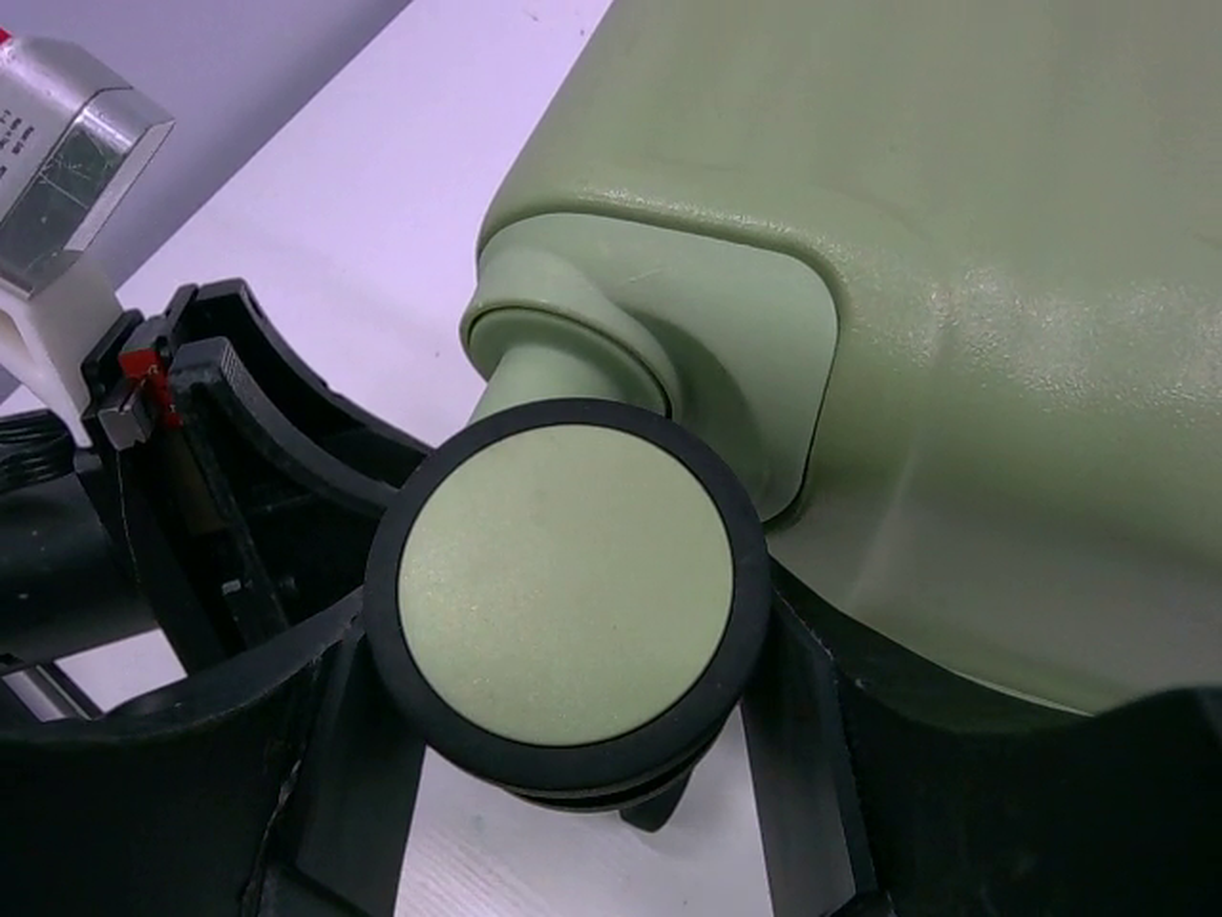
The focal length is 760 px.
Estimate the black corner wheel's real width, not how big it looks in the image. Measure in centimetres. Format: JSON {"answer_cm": 5.3}
